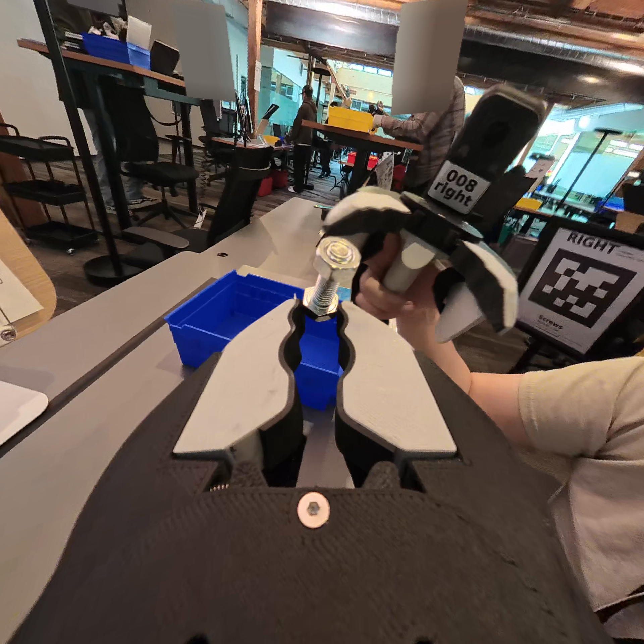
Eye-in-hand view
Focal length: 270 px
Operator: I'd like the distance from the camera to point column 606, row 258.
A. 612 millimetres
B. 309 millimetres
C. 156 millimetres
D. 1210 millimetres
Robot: A. 612 millimetres
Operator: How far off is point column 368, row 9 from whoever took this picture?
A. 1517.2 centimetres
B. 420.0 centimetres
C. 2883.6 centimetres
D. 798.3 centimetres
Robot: B. 420.0 centimetres
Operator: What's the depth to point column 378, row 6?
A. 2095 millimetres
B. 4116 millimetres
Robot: B. 4116 millimetres
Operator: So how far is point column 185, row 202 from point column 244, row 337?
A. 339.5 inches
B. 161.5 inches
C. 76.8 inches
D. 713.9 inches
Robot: B. 161.5 inches
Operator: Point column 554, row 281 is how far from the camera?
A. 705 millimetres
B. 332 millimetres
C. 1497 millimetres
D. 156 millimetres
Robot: A. 705 millimetres
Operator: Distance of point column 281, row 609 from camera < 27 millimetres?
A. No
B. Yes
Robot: A. No
